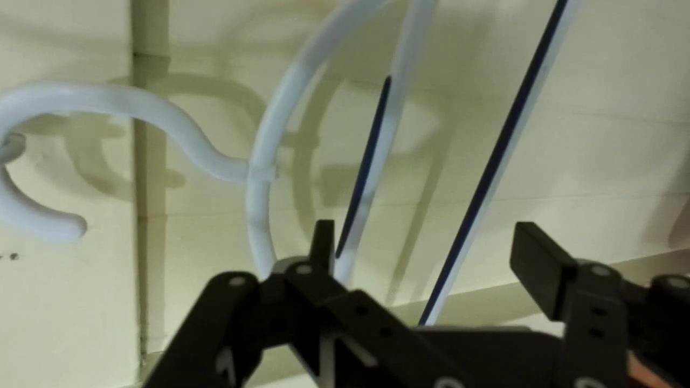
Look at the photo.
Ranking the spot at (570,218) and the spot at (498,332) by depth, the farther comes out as the spot at (570,218).
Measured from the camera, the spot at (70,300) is 0.179 metres away.
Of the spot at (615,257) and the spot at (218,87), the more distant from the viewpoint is the spot at (615,257).
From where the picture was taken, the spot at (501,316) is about 0.351 metres away.
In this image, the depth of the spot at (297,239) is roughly 0.240 metres.
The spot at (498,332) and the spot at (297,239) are 0.159 metres apart.
